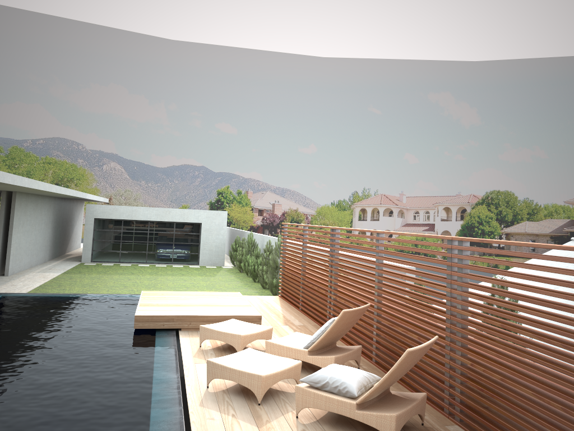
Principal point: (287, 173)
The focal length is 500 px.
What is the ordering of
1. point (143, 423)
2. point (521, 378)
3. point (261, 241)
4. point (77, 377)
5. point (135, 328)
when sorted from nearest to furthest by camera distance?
point (521, 378)
point (143, 423)
point (77, 377)
point (135, 328)
point (261, 241)

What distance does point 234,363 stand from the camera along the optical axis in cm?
529

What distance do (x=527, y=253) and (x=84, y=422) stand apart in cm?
396

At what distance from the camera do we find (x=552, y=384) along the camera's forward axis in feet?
12.1

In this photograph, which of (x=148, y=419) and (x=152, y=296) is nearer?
(x=148, y=419)

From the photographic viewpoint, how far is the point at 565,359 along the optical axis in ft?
11.3

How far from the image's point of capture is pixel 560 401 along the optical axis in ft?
11.7

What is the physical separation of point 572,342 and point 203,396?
342 centimetres

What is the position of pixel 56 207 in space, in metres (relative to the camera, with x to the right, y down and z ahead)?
(-11.34, 1.67, 24.34)

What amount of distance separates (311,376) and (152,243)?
69.3ft

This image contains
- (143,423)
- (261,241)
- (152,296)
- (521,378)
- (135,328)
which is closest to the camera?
(521,378)

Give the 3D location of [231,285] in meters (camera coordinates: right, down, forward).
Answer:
(-1.98, 4.02, 17.77)

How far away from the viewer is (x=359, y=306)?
722cm

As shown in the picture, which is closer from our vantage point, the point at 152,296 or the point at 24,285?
the point at 152,296

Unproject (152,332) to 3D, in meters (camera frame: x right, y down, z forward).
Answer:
(-2.08, 2.45, 7.65)

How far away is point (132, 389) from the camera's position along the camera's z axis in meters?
5.16

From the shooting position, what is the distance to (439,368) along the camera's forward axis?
16.9 ft

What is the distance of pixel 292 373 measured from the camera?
5.29m

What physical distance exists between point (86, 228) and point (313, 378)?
21504mm

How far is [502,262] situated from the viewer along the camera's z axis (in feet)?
13.6

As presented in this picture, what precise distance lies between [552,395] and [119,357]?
489 cm

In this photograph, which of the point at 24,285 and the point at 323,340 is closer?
the point at 323,340

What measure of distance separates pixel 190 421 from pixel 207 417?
17 centimetres
